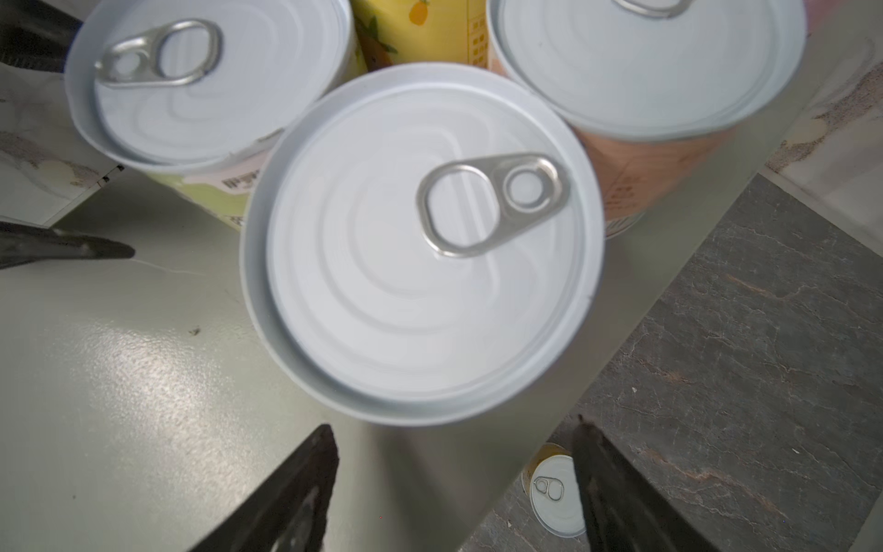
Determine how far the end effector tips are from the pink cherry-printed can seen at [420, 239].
62 mm.
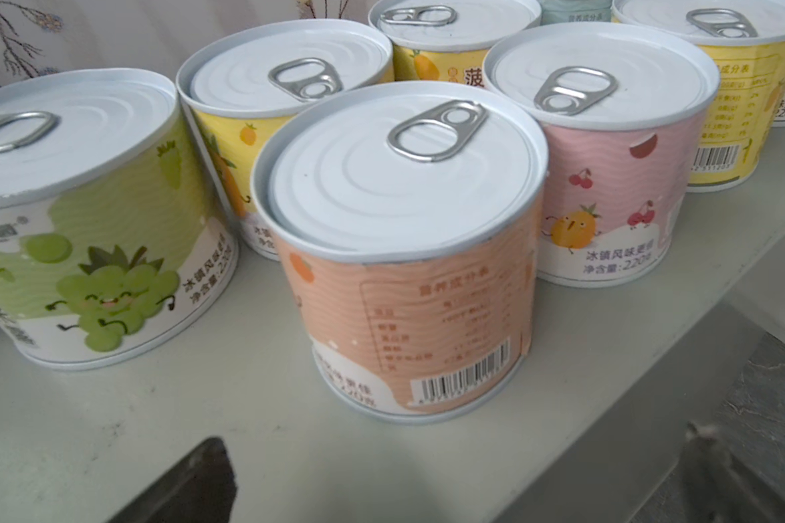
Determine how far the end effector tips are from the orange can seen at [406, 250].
43 mm.
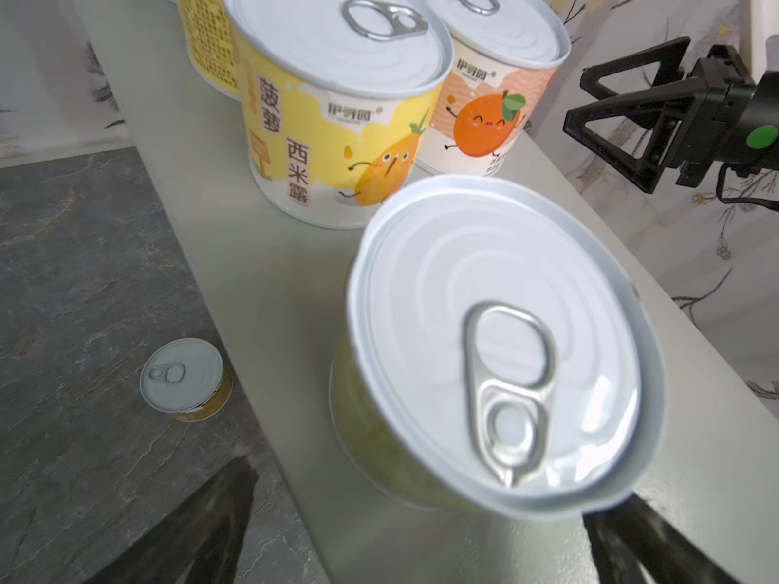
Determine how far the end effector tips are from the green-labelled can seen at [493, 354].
49 mm.
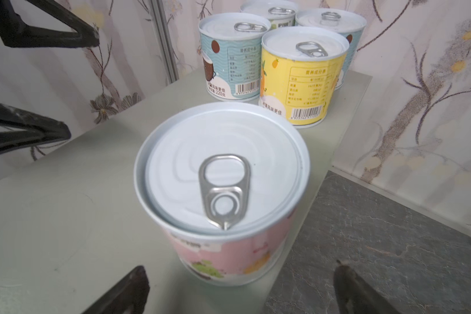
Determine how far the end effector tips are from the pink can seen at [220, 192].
45 mm.
